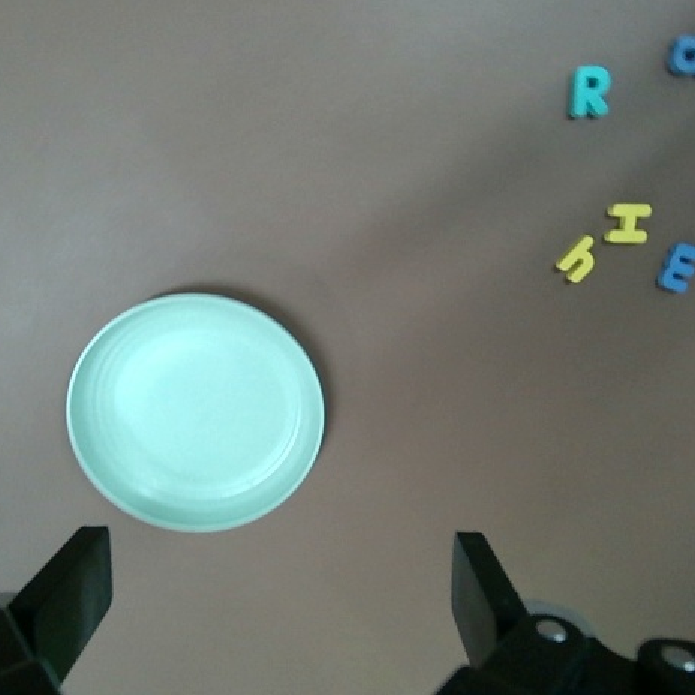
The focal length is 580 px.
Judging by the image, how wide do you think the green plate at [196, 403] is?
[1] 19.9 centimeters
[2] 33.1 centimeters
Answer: [1] 19.9 centimeters
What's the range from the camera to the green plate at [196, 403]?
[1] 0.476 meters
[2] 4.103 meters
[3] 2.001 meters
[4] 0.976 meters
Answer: [1] 0.476 meters
